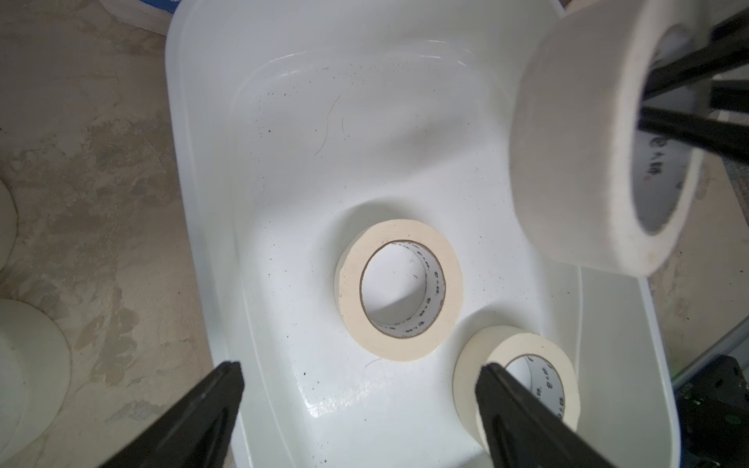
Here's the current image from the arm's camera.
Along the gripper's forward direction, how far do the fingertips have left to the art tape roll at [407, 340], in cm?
Projected onto the approach axis, the distance from the fingertips to the art tape roll at [407, 340] comes to 9.6 centimeters.
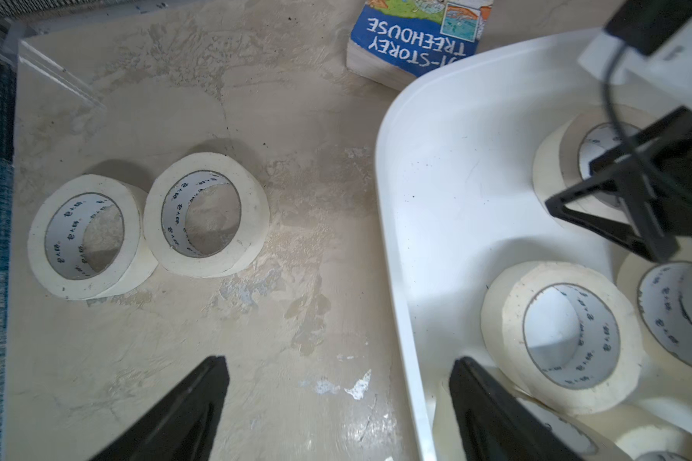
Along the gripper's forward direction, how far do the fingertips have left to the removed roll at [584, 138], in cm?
Projected onto the approach axis, the distance from the fingertips to the removed roll at [584, 138] comes to 18.8 centimeters.
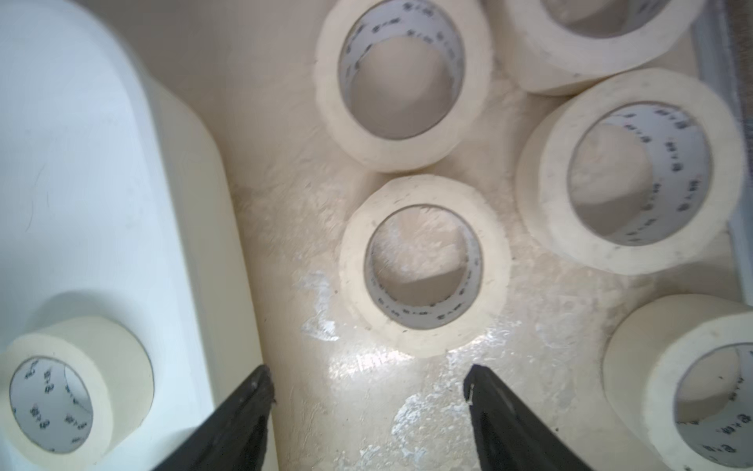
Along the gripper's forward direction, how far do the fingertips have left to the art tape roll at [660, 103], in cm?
Projected onto the approach axis, the distance from the fingertips to the art tape roll at [660, 103] comes to 11.2 centimeters.
